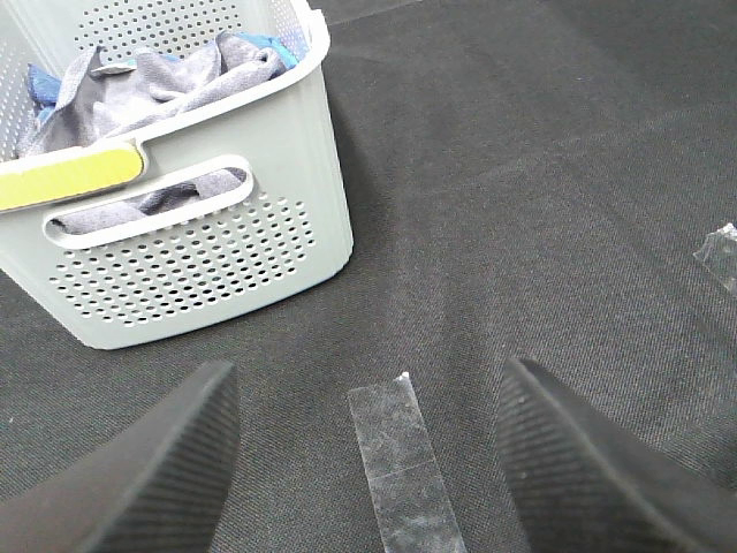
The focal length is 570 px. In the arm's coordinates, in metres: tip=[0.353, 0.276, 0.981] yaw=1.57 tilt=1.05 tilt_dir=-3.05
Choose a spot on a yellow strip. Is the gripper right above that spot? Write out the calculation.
Yellow strip: pixel (68, 180)
Going straight down, the gripper lands: below the picture
Gap right in the picture ~ -0.166 m
Gap up in the picture ~ 0.167 m
Picture right, in the arm's axes = (cos(yaw), sin(yaw)) = (cos(1.57), sin(1.57)) = (0.001, 1.000)
Picture up, in the arm's axes = (-sin(yaw), cos(yaw)) = (-1.000, 0.001)
Move = gap right * picture right + gap up * picture up = -0.166 * (0.001, 1.000) + 0.167 * (-1.000, 0.001) = (-0.167, -0.166) m
Goal = tip + move = (0.353, 0.276) + (-0.167, -0.166) = (0.186, 0.110) m
Length of the move = sqrt((-0.167)**2 + (-0.166)**2) = 0.235 m
Lined up (within 0.02 m)? 0.235 >= 0.02, so no
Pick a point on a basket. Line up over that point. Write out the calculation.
Basket: pixel (196, 277)
Going straight down, the gripper lands: below the picture
Gap right in the picture ~ -0.143 m
Gap up in the picture ~ 0.183 m
Picture right, in the arm's axes = (cos(yaw), sin(yaw)) = (cos(1.57), sin(1.57)) = (0.001, 1.000)
Picture up, in the arm's axes = (-sin(yaw), cos(yaw)) = (-1.000, 0.001)
Move = gap right * picture right + gap up * picture up = -0.143 * (0.001, 1.000) + 0.183 * (-1.000, 0.001) = (-0.183, -0.143) m
Goal = tip + move = (0.353, 0.276) + (-0.183, -0.143) = (0.170, 0.133) m
Length of the move = sqrt((-0.183)**2 + (-0.143)**2) = 0.232 m
Lined up to begin with (within 0.02 m)? 0.232 >= 0.02, so no
